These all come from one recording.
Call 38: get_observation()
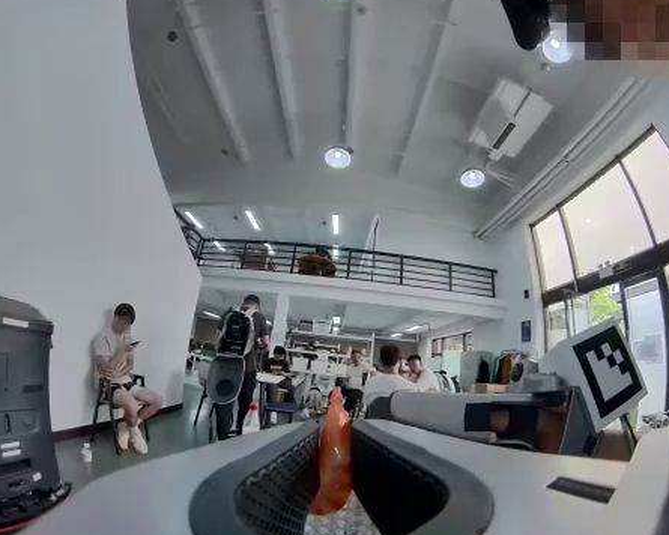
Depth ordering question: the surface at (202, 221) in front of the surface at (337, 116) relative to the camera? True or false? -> false
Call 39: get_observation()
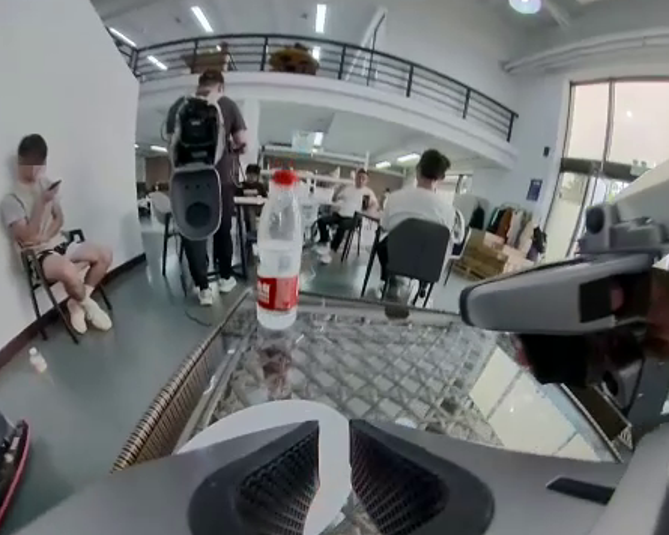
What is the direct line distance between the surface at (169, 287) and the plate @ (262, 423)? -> about 2.13 metres
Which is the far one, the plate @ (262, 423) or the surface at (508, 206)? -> the surface at (508, 206)
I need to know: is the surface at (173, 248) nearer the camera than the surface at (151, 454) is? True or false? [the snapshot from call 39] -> false
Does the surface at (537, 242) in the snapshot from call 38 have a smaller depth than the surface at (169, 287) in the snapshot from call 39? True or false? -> false
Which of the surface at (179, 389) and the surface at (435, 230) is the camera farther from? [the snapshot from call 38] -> the surface at (435, 230)
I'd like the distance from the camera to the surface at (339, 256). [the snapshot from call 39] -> about 3.49 metres
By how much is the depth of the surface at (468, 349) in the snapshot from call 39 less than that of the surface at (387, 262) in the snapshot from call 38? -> 5.20 metres
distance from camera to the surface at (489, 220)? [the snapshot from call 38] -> about 5.52 metres
